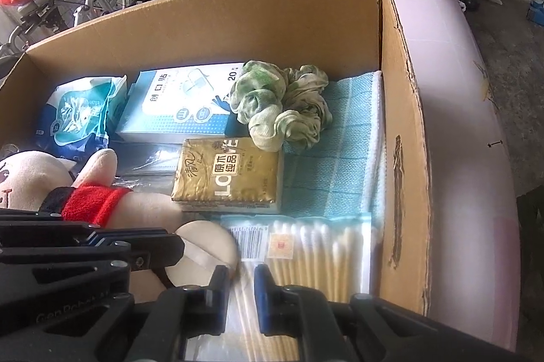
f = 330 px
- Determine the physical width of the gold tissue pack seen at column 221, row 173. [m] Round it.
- Approx. 0.05 meters.
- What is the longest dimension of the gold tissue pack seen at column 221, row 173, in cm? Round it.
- Approx. 7 centimeters.
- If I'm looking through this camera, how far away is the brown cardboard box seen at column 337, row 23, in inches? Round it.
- Approx. 8 inches.
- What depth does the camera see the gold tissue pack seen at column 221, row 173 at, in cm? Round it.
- Approx. 20 centimeters.
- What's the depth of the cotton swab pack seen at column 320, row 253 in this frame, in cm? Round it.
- Approx. 19 centimeters.
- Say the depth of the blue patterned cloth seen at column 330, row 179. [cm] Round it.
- Approx. 21 centimeters.
